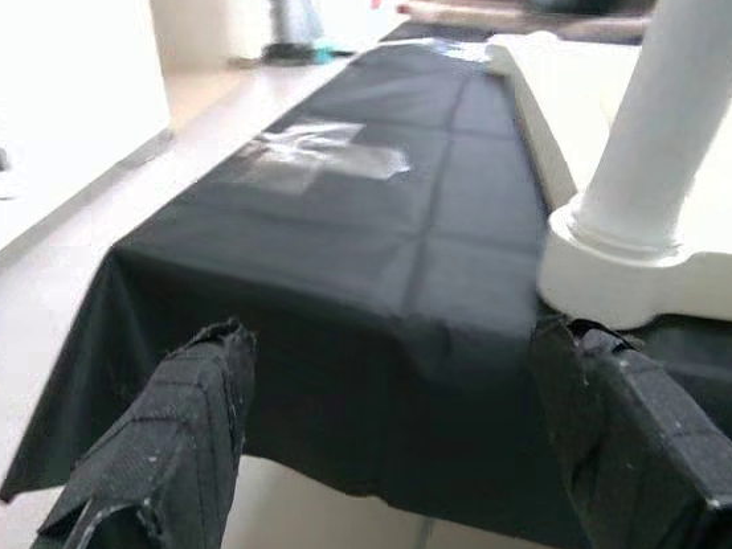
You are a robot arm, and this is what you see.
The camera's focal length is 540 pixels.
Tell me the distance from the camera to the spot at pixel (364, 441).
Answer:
26.0 cm.
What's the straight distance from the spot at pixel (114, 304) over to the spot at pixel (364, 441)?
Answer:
I get 14.2 cm.
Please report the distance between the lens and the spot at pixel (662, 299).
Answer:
The spot at pixel (662, 299) sits about 23.0 cm away.
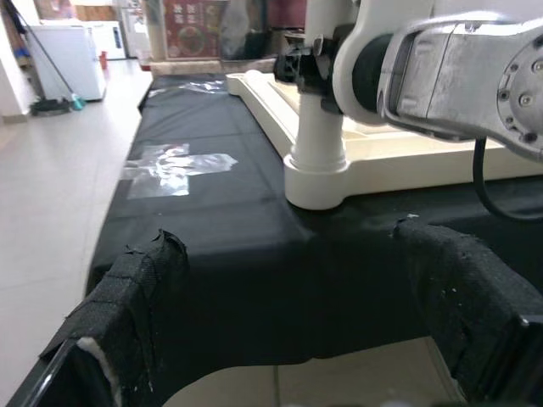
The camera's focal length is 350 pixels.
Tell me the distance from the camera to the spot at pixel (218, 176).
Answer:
39.5 cm.
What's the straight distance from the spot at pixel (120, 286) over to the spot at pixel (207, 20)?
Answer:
I get 135.2 cm.
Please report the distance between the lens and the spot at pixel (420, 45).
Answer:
The spot at pixel (420, 45) sits about 17.9 cm away.
